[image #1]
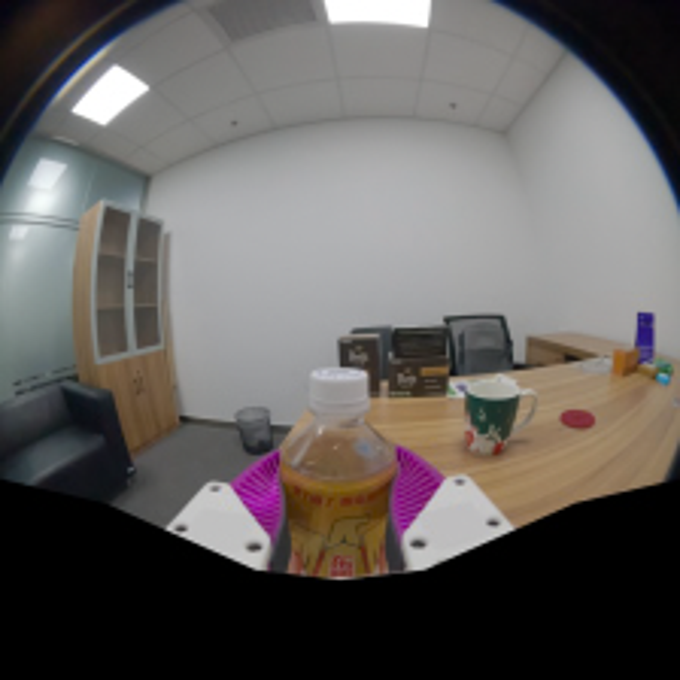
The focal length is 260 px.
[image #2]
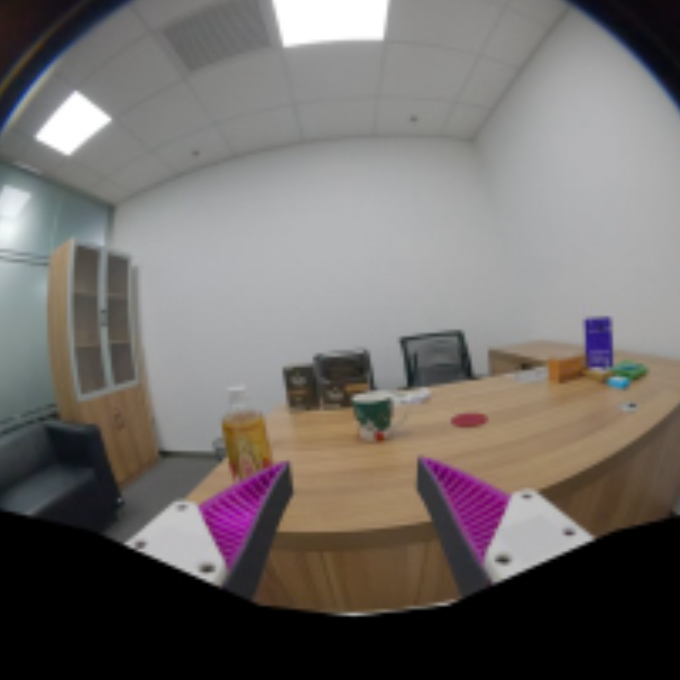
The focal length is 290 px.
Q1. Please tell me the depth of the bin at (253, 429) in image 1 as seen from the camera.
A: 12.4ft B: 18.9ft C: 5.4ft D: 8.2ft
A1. C: 5.4ft

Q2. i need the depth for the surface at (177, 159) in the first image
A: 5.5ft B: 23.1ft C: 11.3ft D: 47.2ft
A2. A: 5.5ft

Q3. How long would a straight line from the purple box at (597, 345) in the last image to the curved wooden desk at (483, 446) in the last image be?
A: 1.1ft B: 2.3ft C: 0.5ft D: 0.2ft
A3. B: 2.3ft

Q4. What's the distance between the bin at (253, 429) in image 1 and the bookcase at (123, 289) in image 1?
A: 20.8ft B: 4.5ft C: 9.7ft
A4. B: 4.5ft

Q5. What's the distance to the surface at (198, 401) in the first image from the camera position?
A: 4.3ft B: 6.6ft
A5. B: 6.6ft

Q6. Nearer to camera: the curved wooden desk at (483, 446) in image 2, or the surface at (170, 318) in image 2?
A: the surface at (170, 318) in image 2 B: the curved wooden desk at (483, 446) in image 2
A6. B: the curved wooden desk at (483, 446) in image 2

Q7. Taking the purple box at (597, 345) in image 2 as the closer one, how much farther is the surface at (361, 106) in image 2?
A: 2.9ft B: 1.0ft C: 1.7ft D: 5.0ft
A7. A: 2.9ft

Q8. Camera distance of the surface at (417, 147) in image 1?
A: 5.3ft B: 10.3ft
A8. A: 5.3ft

